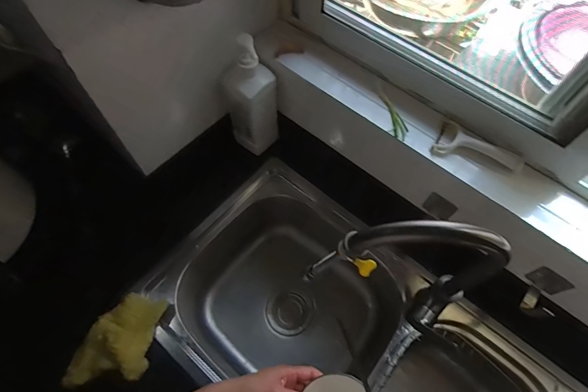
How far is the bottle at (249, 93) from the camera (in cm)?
71.2
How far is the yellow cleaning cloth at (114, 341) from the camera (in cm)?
58.9
